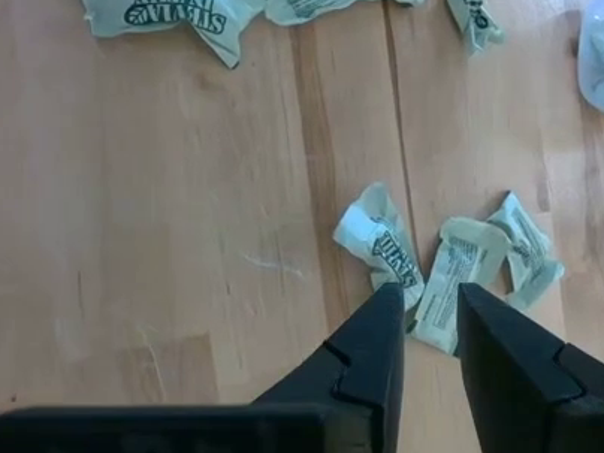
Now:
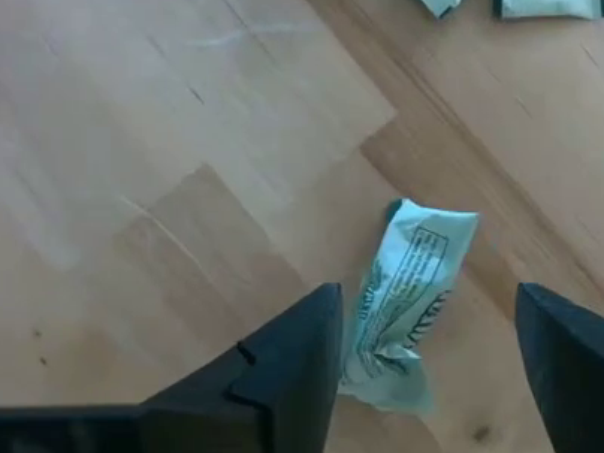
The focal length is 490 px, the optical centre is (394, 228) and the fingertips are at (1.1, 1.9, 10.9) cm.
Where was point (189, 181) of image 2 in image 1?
[191, 340]
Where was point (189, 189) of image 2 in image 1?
[188, 346]
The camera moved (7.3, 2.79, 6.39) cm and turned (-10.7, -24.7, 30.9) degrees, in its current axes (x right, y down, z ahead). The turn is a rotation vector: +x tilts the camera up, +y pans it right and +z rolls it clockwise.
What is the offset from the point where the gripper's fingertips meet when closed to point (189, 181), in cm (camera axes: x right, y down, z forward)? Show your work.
Same point in image 1: (191, 340)
Lens distortion: small
With the camera's turn undone = (191, 340) rotated by (10.7, 24.7, -30.9) degrees = (461, 273)
Parallax in x = 461 - 189 = 272 px
Pixels from centre = 461 - 394 = 67 px
Depth = (focal length × move right - pixels from centre × move ahead) / parallax = (490 × 7.3 - 67 × 6.39) / 272 = (3577 - 428.13) / 272 = 3148.87 / 272 = 11.6 cm
Right of the camera = (x - centre x) × depth / focal length = (189 - 394) × 11.6 / 490 = -4.9 cm
Down from the camera = (y - centre y) × depth / focal length = (181 - 228) × 11.6 / 490 = -1.1 cm
Offset = (right, down, depth) - fingertips = (-4.9, -1.1, 11.6) - (1.1, 1.9, 10.9) = (-6.0, -3.0, 0.7) cm
Between the fingers? no
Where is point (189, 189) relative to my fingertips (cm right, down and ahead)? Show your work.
Same point in image 1: (188, 346)
Lens distortion: small
With the camera's turn undone = (188, 346) rotated by (10.7, 24.7, -30.9) degrees = (462, 278)
Parallax in x = 462 - 189 = 273 px
Pixels from centre = 462 - 394 = 68 px
Depth = (focal length × move right - pixels from centre × move ahead) / parallax = (490 × 7.3 - 68 × 6.39) / 273 = (3577 - 434.52) / 273 = 3142.48 / 273 = 11.5 cm
Right of the camera = (x - centre x) × depth / focal length = (189 - 394) × 11.5 / 490 = -4.8 cm
Down from the camera = (y - centre y) × depth / focal length = (189 - 228) × 11.5 / 490 = -0.9 cm
Offset = (right, down, depth) - fingertips = (-4.8, -0.9, 11.5) - (1.1, 1.9, 10.9) = (-5.9, -2.8, 0.6) cm
Between the fingers? no
